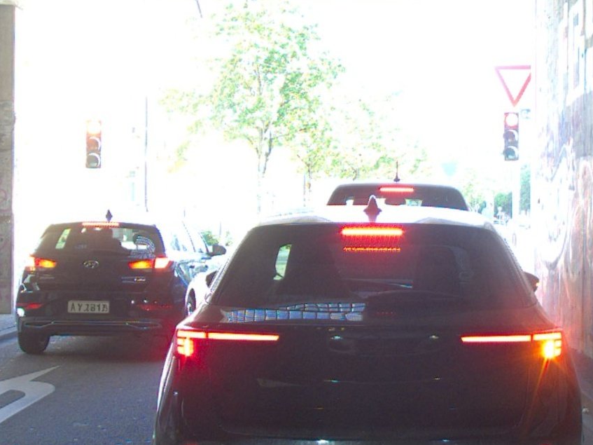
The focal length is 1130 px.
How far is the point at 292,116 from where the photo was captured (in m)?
62.5

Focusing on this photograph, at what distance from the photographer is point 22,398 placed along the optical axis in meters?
9.46

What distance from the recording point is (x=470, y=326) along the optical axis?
4.35 meters

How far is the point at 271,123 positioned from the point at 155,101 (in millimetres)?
7723

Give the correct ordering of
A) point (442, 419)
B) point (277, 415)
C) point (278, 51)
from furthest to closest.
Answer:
1. point (278, 51)
2. point (277, 415)
3. point (442, 419)

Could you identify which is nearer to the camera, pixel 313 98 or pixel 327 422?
pixel 327 422

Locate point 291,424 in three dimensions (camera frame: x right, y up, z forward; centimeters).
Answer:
(-2, -71, 424)

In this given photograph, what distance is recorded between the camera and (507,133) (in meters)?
19.2

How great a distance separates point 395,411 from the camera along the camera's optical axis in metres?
4.25

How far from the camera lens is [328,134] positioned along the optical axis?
60345mm

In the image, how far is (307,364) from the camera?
431 centimetres

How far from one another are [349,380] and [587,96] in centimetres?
823

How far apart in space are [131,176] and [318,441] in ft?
184

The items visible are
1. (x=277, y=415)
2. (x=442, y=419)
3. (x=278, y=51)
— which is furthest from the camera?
(x=278, y=51)

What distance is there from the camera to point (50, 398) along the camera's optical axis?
30.9 ft

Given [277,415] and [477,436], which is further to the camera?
[277,415]

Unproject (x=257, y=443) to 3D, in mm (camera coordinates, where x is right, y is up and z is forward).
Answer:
(-140, -768, 4181)

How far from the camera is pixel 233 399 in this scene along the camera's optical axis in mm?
4363

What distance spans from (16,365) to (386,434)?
7.85 meters

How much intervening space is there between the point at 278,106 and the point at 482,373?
50.4 meters

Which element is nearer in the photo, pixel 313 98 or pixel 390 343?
pixel 390 343

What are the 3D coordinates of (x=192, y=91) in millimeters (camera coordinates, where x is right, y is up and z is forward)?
(-5206, 6320, 58025)

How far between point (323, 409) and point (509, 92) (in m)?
15.7
